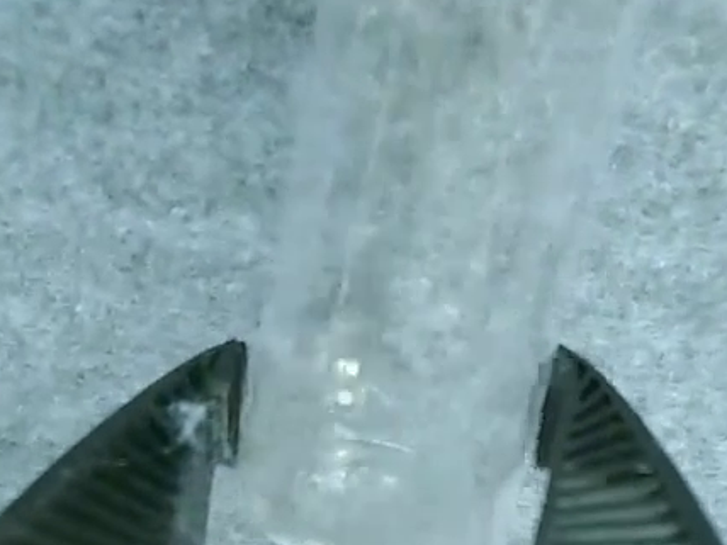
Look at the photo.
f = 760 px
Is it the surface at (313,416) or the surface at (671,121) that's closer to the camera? The surface at (671,121).
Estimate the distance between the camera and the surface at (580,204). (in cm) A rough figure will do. 15 cm.
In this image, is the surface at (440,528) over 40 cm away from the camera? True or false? False.
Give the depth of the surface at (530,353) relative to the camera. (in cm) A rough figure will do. 16 cm.
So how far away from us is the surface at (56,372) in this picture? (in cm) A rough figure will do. 16 cm.
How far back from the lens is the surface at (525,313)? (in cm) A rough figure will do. 16 cm.
